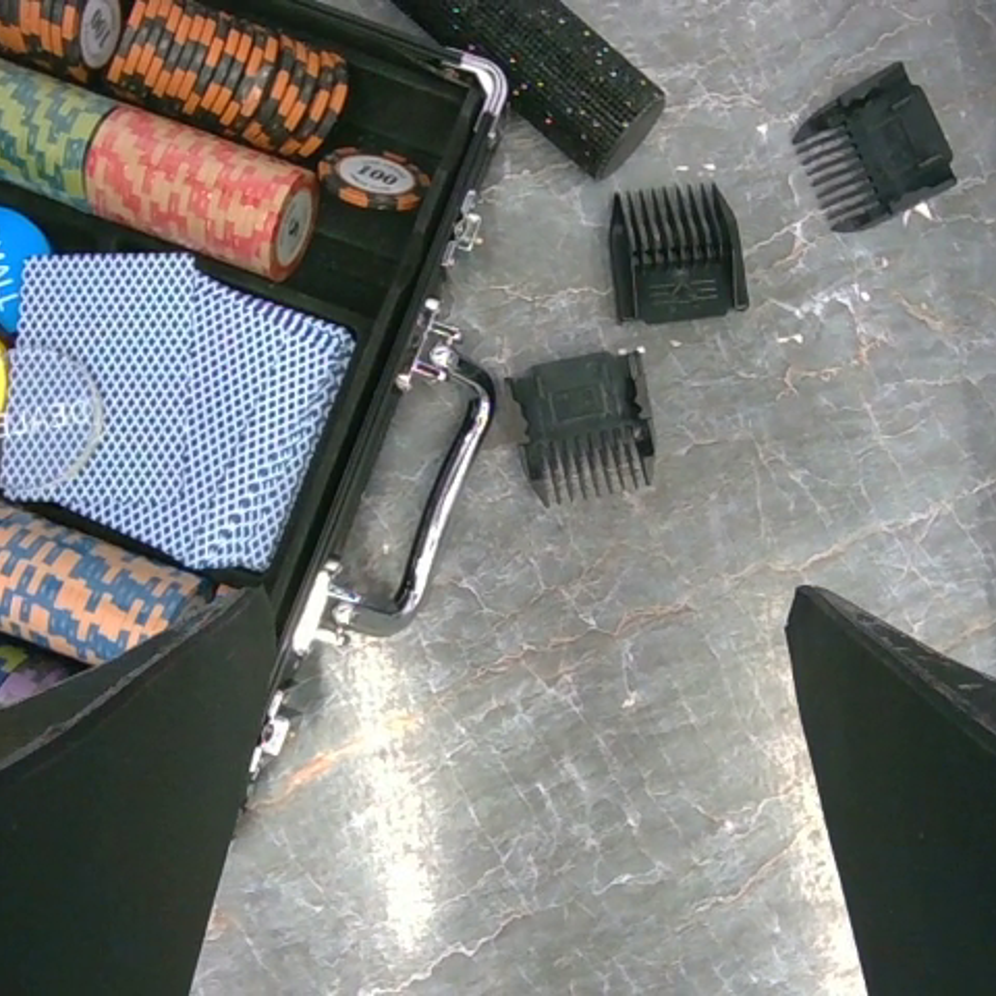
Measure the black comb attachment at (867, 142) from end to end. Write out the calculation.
True size ≈ 4.9 cm
Endpoints: (844, 94), (902, 211)
Apparent size = √((902 - 844)² + (211 - 94)²) = 131 px
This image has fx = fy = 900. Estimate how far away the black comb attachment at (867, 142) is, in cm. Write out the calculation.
Depth = focal length · true size / apparent size = 900 · 4.9 / 131 = 33.7 cm
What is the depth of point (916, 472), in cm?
34.3
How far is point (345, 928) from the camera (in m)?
0.326
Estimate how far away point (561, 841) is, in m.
0.331
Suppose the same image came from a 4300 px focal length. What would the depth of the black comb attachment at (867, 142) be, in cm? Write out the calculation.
Depth = focal length · true size / apparent size = 4300 · 4.9 / 131 = 160.8 cm
